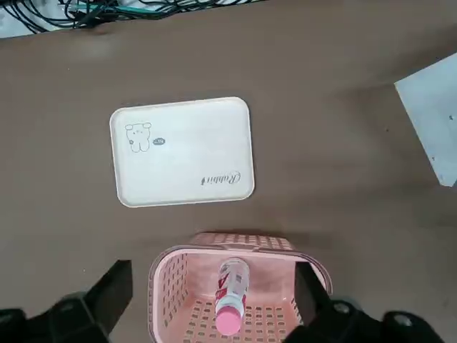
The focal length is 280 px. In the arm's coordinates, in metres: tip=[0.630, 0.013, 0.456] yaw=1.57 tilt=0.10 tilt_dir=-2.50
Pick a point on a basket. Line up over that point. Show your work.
Basket: pixel (172, 300)
Where the gripper would land: (242, 189)
Error right in the image ~ -0.132 m
Error up in the image ~ -0.209 m
Image right, in the arm's axes = (cos(yaw), sin(yaw)) = (cos(1.57), sin(1.57)) = (0.001, 1.000)
Image up, in the arm's axes = (-sin(yaw), cos(yaw)) = (-1.000, 0.001)
Move = error right * image right + error up * image up = -0.132 * (0.001, 1.000) + (-0.209) * (-1.000, 0.001) = (0.209, -0.132) m
Goal = tip + move = (0.630, 0.013) + (0.209, -0.132) = (0.839, -0.119) m
Length of the move = sqrt(0.209**2 + (-0.132)**2) = 0.247 m
Lined up already (within 0.02 m)? 0.247 >= 0.02, so no
